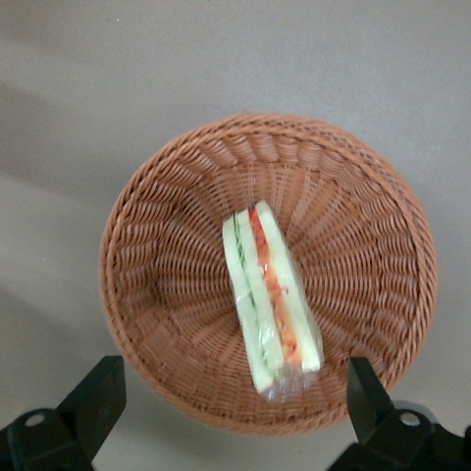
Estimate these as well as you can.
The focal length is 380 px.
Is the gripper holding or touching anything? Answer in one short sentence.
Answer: The gripper is open and isn't holding anything.
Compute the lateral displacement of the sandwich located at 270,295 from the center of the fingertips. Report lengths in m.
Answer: Right 0.015 m.
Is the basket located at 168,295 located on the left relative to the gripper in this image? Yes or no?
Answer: Yes.
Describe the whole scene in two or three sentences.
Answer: A round, reddish-brown woven basket sits on a plain grey surface, seen from above. Inside it is a wedge-shaped sandwich in clear wrapping, with white bread and green and orange-red fillings. Two black gripper fingers show at the bottom corners of the view.
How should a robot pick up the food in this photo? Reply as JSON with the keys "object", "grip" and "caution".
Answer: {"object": "wrapped sandwich", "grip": "close the fingers gently on its two long sides", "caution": "use light force so that the bread isn't crushed and the wrapping isn't torn"}
